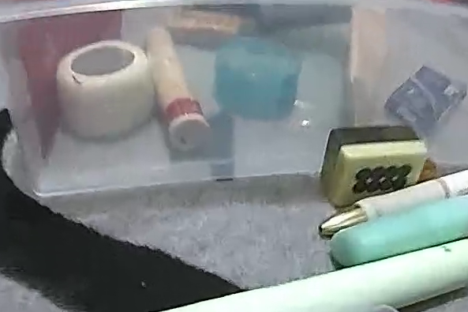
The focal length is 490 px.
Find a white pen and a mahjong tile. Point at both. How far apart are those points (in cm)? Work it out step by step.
White pen: pixel (436, 189), depth ≈ 17.3 cm
Mahjong tile: pixel (375, 163), depth ≈ 16.4 cm
Difference in the image plane ≈ 2.8 cm
Depth difference = 17.3 - 16.4 = 0.9 cm
Distance = √(difference in the image plane² + depth difference²) = √(2.8² + 0.9²) = 2.9 cm
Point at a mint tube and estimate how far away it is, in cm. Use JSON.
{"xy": [421, 227], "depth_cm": 14.9}
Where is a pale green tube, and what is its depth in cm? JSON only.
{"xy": [318, 298], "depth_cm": 12.8}
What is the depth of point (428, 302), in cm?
14.8
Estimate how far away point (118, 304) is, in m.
0.135
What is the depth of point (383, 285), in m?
0.135
